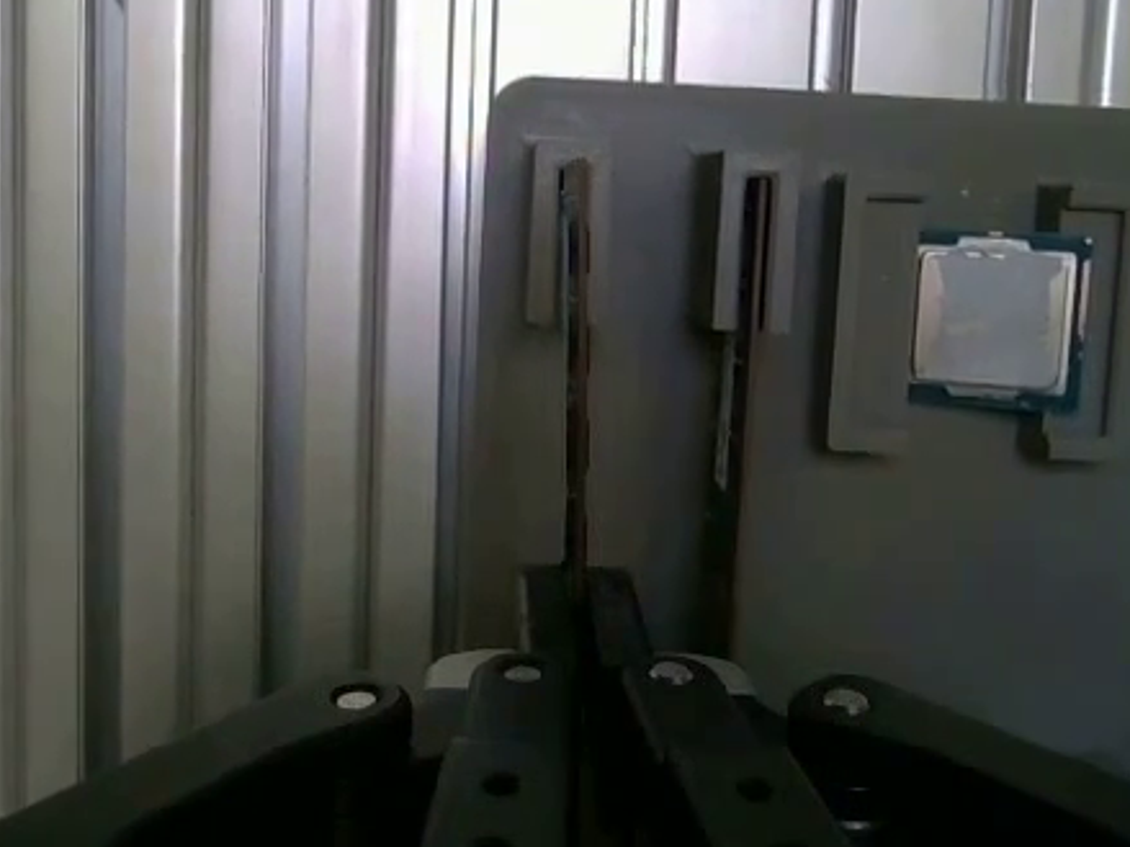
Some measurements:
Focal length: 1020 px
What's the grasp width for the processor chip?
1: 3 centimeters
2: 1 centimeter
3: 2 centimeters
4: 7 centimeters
1: 3 centimeters
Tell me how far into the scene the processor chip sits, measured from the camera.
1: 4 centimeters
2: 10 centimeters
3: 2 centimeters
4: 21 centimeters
4: 21 centimeters
